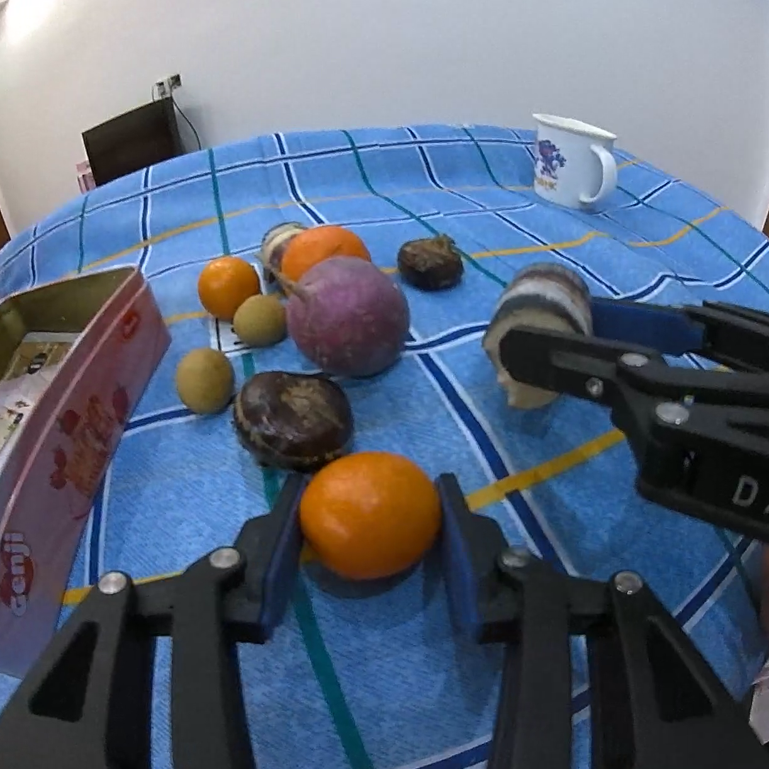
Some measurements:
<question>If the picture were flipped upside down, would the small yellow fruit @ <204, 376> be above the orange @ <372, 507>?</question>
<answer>no</answer>
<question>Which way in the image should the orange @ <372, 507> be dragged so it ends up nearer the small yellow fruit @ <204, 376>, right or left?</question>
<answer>left</answer>
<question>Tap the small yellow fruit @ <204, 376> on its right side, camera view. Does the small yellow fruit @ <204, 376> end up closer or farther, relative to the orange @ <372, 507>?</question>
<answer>farther</answer>
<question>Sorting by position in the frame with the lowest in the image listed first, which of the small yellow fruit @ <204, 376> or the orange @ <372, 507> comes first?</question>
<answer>the orange</answer>
